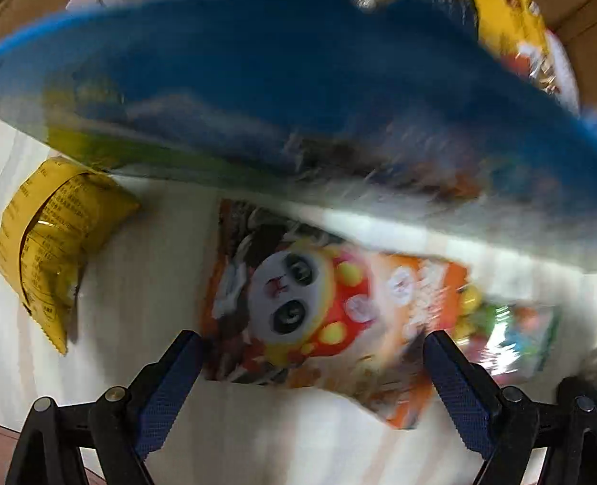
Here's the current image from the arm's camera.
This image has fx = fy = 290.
Along the camera's viewing axis, pixel (283, 354) is 11.1 cm out.
From pixel (167, 228) to pixel (359, 477) it is 15.7 cm.
Pixel (214, 224) has a depth from the camera of 12.1 cm.
The camera sees pixel (359, 477) at a depth of 11.4 cm.
